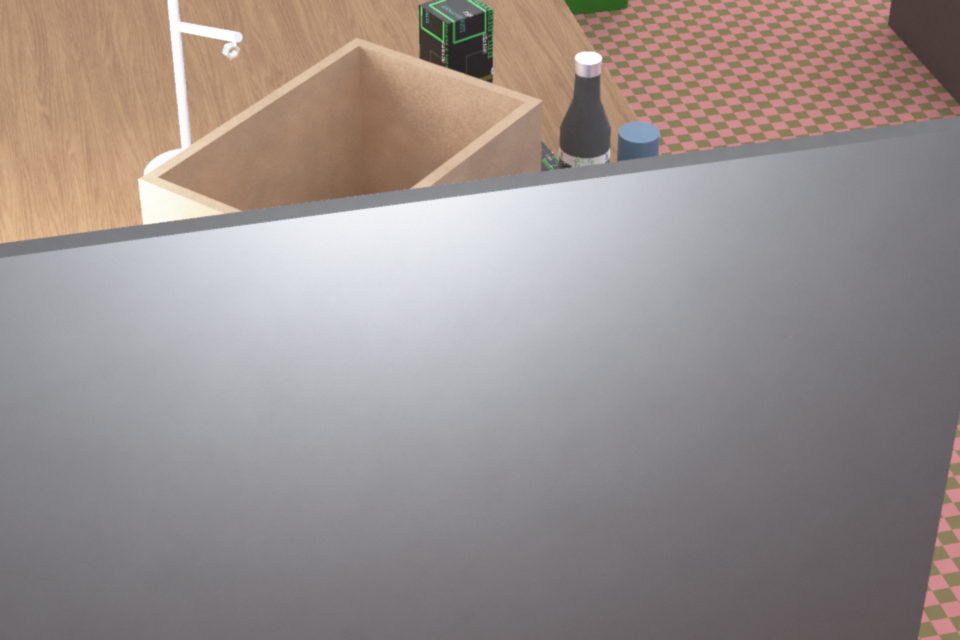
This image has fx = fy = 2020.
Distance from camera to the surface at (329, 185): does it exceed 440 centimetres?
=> no
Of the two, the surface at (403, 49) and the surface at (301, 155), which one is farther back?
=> the surface at (403, 49)
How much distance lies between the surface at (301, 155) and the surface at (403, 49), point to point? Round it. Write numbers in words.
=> fifty-two centimetres
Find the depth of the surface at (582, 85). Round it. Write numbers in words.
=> two hundred thirty-two centimetres
